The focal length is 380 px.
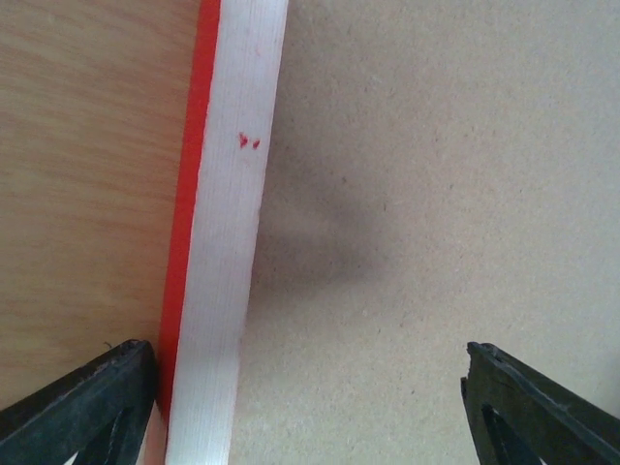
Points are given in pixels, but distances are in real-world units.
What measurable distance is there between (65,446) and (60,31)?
84 mm

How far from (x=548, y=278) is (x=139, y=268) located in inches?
7.36

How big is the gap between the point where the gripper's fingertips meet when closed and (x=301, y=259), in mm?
31

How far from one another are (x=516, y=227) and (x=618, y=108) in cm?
10.6

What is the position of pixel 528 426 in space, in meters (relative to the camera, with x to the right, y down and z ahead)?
(0.043, 0.038, 0.072)

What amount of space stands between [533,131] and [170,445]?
0.18 metres

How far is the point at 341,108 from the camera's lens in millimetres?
115

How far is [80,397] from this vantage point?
70mm

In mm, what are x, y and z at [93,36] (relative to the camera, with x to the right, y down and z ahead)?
(-48, -44, 85)

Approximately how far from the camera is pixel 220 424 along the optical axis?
92mm

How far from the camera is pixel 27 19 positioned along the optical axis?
7.9 cm

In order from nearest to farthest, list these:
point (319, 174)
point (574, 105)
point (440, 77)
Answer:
1. point (319, 174)
2. point (440, 77)
3. point (574, 105)

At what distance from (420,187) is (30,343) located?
12.2 cm

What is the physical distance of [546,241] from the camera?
18.2cm

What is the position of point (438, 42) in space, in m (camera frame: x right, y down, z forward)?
(0.046, -0.066, 0.133)

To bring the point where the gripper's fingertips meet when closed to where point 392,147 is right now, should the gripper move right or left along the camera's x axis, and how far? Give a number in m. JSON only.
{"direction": "right", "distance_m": 0.028}

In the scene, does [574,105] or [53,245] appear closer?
[53,245]

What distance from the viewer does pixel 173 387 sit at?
0.280ft

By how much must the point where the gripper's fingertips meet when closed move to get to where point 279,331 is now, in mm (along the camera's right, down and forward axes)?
(-9, -3, 18)

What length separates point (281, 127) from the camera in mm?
106

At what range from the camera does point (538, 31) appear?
16.1 centimetres

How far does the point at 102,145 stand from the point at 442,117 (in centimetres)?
11.1

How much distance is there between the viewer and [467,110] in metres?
0.14

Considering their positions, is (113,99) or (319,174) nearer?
(113,99)

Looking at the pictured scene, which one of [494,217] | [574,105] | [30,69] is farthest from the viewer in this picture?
[574,105]

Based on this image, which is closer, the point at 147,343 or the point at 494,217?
the point at 147,343

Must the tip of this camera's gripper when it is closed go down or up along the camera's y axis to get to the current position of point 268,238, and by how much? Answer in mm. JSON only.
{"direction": "up", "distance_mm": 31}
